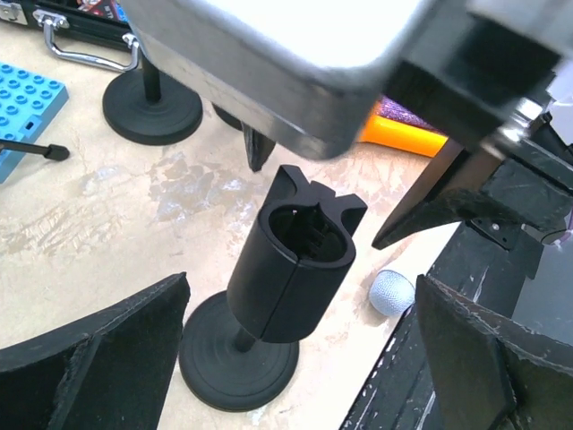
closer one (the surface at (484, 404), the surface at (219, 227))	The surface at (484, 404)
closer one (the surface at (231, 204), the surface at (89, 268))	The surface at (89, 268)
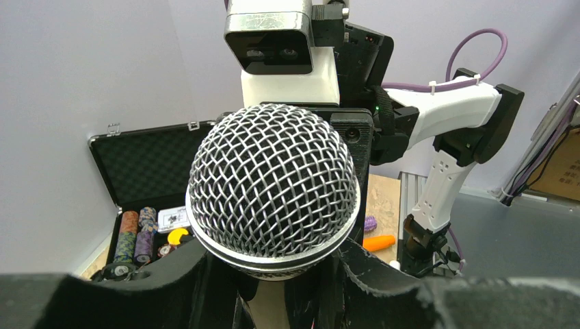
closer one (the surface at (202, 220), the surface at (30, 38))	The surface at (202, 220)
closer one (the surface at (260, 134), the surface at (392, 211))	The surface at (260, 134)
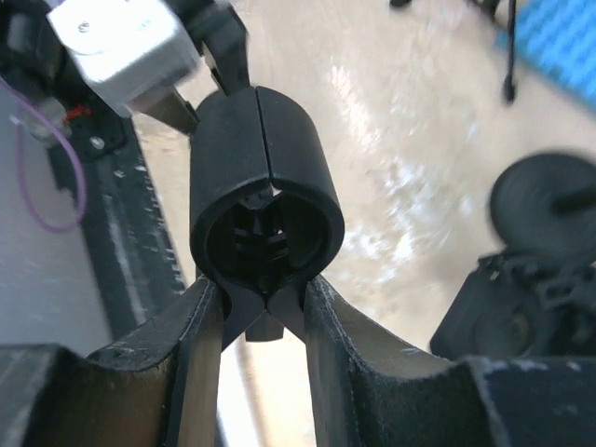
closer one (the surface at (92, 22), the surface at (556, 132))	The surface at (92, 22)
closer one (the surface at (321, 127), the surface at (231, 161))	The surface at (231, 161)
